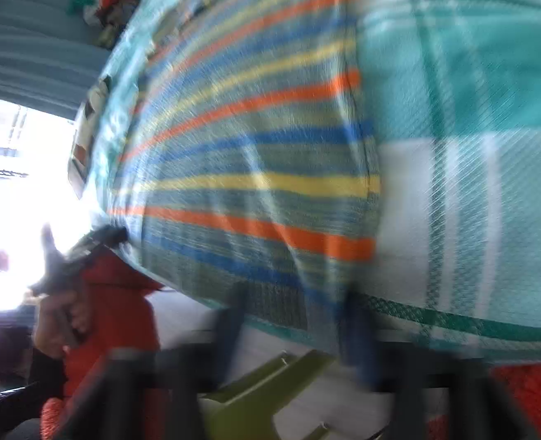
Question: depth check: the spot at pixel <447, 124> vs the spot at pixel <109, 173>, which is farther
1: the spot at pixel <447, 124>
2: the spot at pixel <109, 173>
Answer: 2

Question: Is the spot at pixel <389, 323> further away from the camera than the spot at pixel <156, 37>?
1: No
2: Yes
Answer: 1

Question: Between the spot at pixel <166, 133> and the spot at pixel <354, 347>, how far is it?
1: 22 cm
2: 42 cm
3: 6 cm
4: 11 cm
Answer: 1

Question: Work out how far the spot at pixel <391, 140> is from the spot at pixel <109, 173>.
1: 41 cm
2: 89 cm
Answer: 1

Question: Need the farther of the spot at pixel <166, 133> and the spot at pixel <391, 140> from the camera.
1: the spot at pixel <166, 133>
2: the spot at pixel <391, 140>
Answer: 1

